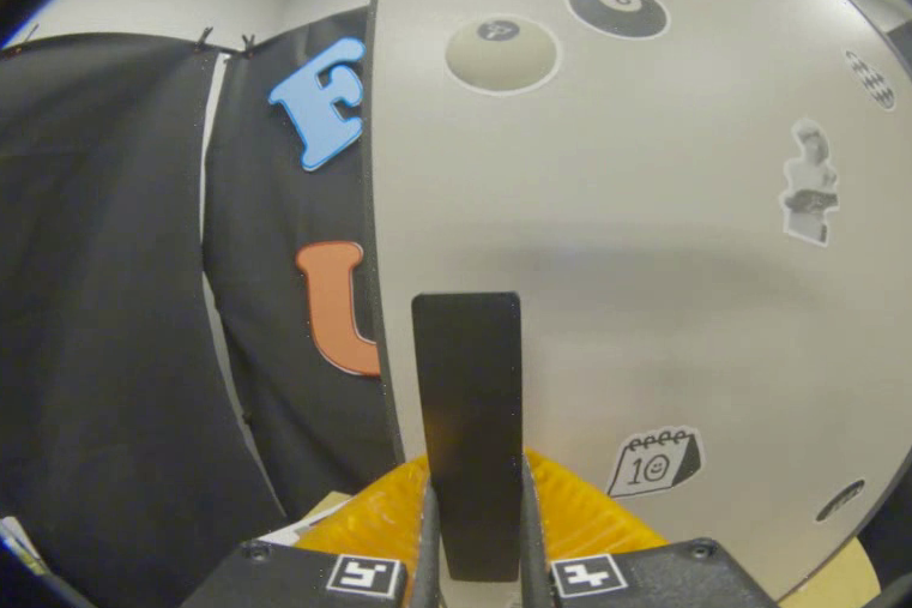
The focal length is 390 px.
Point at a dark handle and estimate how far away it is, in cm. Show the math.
Location: (469, 409)
Endpoints: (426, 440), (522, 437)
Span in the image = √((522 - 426)² + (440 - 437)²) = 96 px
Physical span ≈ 3.0 cm
Distance = focal length · physical span / span in the image = 390 · 3.0 / 96 = 12.2 cm
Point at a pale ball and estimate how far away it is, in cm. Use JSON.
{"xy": [501, 54], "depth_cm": 12.5}
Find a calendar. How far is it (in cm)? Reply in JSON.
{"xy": [653, 459], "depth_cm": 15.0}
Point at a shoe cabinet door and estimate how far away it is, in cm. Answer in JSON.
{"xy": [653, 264], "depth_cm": 13.4}
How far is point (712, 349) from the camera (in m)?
0.137
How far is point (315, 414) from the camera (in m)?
0.744
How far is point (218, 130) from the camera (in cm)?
78.1
